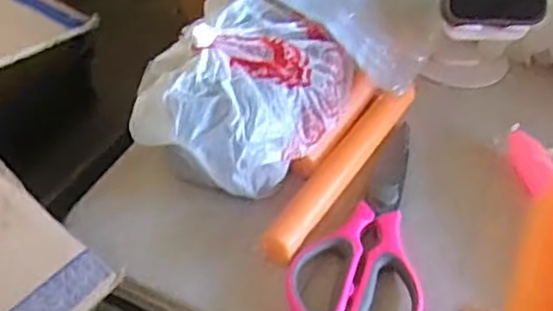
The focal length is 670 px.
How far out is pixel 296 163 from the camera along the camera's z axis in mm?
463

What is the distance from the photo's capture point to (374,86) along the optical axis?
1.654 ft

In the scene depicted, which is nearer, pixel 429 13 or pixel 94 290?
pixel 94 290

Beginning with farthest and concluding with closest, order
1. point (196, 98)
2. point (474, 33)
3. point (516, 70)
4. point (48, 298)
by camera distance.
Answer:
1. point (516, 70)
2. point (474, 33)
3. point (196, 98)
4. point (48, 298)

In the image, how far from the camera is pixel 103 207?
44.4cm

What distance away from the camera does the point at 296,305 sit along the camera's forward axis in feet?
1.278

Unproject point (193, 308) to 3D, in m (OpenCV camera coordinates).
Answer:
(-0.049, 0.091, 0.394)

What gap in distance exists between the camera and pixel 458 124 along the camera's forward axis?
21.90 inches

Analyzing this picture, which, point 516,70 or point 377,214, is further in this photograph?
point 516,70

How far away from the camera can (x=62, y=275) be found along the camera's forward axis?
1.146ft

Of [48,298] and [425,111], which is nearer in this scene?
[48,298]

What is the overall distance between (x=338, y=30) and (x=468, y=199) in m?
0.153

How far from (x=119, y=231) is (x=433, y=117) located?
271 mm

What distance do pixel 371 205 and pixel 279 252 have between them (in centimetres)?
7.9

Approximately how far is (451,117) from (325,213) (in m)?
0.173

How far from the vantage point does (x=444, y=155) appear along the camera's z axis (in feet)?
1.699

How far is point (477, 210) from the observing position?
18.32 inches

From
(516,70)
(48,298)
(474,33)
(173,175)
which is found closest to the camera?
(48,298)

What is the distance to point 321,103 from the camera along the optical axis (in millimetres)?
474

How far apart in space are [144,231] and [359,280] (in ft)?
0.463

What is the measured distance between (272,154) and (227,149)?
0.124 feet

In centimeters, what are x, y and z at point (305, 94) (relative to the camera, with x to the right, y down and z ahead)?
(2.0, -4.2, 46.5)

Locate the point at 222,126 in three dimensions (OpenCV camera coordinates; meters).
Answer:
(-0.033, -0.018, 0.406)
